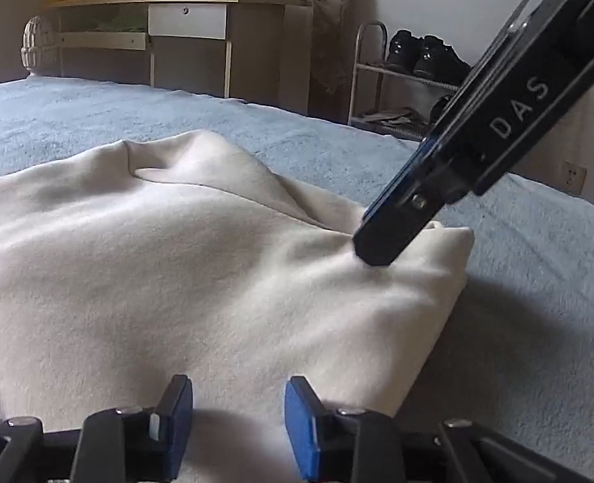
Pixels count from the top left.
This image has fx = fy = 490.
I'd like the distance from the camera to point (x=21, y=362). In metres, please. Round it. -> 0.15 meters
Who is nearer to the camera, point (x=486, y=306) or point (x=354, y=187)? -> point (x=486, y=306)
In this image, which is closer: point (x=99, y=464) or point (x=150, y=422)? -> point (x=99, y=464)
Give an estimate of the distance between point (x=150, y=422) and point (x=354, y=187). In metres, please. Round it. -> 0.36 meters
Which is nearest the camera out of point (x=376, y=189) and point (x=145, y=178)? -> point (x=145, y=178)
In three-dimensional space, how far apart are point (x=145, y=178) and point (x=486, y=306) in metres? Round it. -> 0.23 meters
Next, the distance between point (x=376, y=189) and point (x=21, y=362). In metres, please. Round it. -> 0.35 meters
